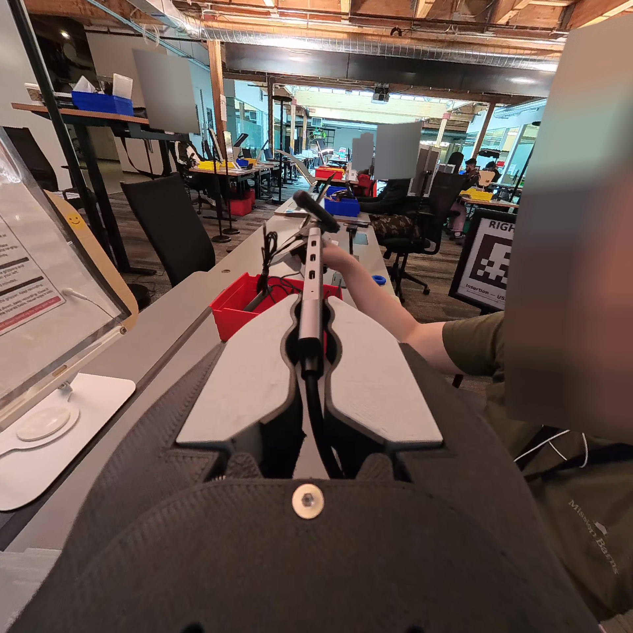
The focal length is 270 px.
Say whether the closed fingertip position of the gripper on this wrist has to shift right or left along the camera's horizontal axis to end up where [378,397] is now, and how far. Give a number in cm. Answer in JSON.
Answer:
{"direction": "right", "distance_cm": 1.8}

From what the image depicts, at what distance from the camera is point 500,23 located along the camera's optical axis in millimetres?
4191

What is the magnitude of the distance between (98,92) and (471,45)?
18.691ft

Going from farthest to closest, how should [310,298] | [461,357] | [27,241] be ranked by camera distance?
[461,357] → [27,241] → [310,298]

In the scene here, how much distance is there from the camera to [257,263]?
1.188 m

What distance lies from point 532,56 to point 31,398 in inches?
281.09

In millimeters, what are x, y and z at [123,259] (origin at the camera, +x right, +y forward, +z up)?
(-1749, 2407, 515)

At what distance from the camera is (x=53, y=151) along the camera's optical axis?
12.965ft

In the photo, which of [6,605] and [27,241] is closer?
[6,605]

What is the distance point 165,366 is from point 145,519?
602 mm

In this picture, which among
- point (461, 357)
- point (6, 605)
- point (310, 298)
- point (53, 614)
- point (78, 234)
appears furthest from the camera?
point (461, 357)

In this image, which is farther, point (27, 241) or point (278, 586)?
point (27, 241)

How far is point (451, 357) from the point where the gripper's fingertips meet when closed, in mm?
467

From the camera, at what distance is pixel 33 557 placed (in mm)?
290

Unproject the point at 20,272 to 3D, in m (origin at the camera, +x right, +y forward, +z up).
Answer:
(-0.372, 0.334, 0.055)

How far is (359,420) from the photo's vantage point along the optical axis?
0.068 m

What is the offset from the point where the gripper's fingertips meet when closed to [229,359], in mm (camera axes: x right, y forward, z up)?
(-28, -56, -23)

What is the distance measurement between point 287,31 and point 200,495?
662.4cm

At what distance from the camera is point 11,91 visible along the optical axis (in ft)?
11.584

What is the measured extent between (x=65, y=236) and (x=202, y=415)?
48.8 cm

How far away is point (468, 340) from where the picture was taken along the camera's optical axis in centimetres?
49.5

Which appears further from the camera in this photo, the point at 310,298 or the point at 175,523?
the point at 310,298

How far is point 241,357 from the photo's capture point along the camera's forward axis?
0.089 metres

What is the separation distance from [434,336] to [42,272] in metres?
0.646

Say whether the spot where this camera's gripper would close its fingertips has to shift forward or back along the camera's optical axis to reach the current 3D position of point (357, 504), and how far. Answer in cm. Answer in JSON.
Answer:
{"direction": "back", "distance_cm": 9.4}

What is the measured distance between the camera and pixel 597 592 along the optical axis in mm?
279

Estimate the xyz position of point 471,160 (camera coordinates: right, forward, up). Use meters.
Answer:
(2.838, 4.869, 2.856)
